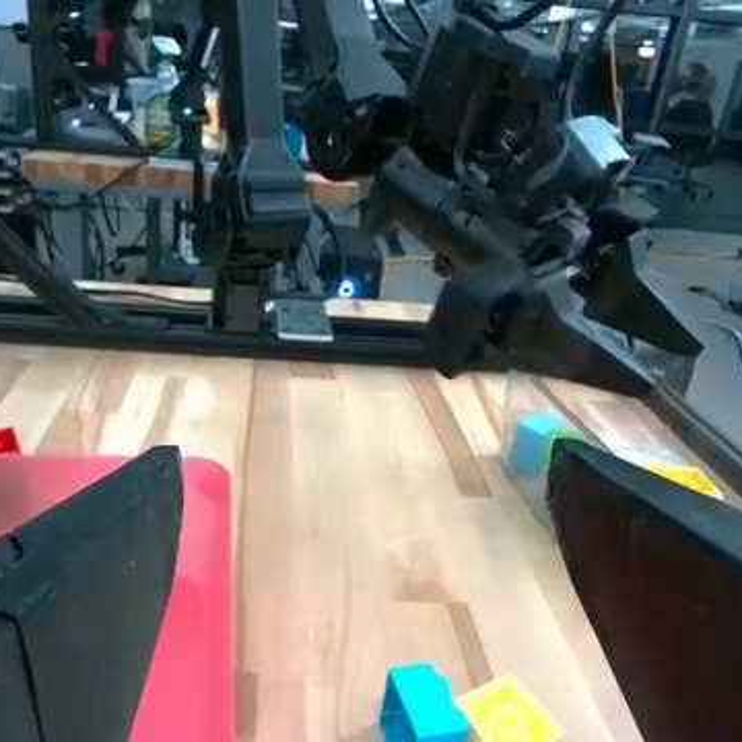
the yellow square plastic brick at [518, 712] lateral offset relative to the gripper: 2.8 in to the right.
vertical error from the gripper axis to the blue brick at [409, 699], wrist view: 6.1 in down.
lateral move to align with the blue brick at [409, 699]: 1.0 in to the right.
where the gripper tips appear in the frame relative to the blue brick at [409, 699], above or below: Above.
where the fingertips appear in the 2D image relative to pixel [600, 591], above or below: Above.
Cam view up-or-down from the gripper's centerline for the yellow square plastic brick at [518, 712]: Down.
